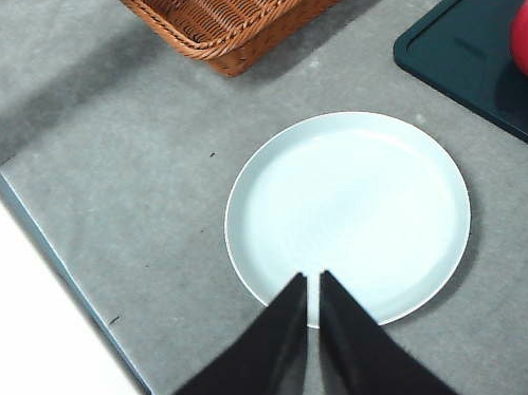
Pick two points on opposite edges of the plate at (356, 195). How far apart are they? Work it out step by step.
True size ~ 18.4 cm
Opposite edges: (224, 224), (469, 213)
Apparent size = sqrt((469 - 224)**2 + (224 - 213)**2) = 245 px
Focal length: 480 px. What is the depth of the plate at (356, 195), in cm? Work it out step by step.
Distance = focal length * true size / apparent size = 480 * 18.4 / 245 = 36.0 cm
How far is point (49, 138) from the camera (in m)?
0.479
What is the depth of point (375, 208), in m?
0.374
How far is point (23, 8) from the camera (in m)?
0.611
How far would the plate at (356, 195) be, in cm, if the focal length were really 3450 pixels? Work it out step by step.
Distance = focal length * true size / apparent size = 3450 * 18.4 / 245 = 259.1 cm
